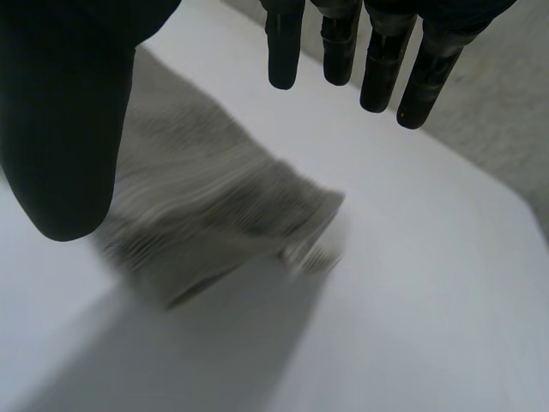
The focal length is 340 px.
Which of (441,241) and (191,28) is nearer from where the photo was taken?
(441,241)

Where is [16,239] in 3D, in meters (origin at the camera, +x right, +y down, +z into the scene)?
(-0.125, 0.018, 0.164)

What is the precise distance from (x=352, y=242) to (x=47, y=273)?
0.699 ft

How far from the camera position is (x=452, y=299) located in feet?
0.958

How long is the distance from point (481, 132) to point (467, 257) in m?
0.374

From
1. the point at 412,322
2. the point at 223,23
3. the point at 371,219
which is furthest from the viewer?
the point at 223,23

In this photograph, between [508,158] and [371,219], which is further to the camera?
[508,158]

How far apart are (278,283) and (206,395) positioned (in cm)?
7.9

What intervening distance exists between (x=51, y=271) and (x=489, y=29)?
0.688 m

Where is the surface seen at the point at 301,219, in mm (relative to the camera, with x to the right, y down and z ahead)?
(24, 13, 273)

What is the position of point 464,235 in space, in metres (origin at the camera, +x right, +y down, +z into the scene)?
(0.226, 0.038, 0.394)

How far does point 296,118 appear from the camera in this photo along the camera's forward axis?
424mm

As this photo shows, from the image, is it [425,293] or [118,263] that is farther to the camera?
[425,293]

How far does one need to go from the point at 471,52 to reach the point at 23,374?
0.708 metres

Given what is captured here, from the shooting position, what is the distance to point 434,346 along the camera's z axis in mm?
244

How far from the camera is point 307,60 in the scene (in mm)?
667

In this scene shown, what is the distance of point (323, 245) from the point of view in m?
0.264

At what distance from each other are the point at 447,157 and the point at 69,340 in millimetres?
622

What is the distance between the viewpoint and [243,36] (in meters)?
0.591

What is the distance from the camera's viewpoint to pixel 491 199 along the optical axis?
53.9cm

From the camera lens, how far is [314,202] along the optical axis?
298mm

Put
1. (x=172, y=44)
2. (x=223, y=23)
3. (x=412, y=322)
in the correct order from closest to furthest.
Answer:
(x=412, y=322) → (x=172, y=44) → (x=223, y=23)

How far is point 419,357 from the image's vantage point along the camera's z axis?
231 mm
